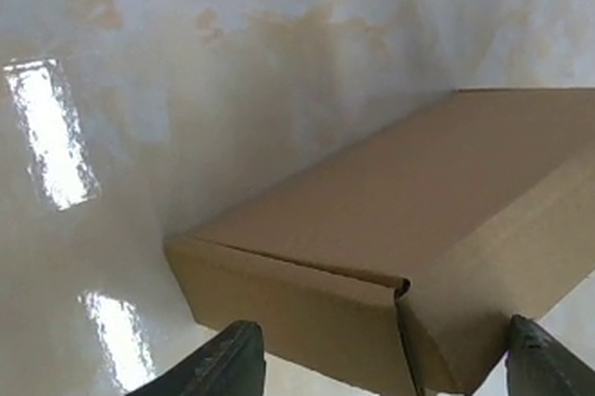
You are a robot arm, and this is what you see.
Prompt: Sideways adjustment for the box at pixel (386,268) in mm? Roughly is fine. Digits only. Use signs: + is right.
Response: 1

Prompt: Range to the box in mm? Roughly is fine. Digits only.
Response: 135

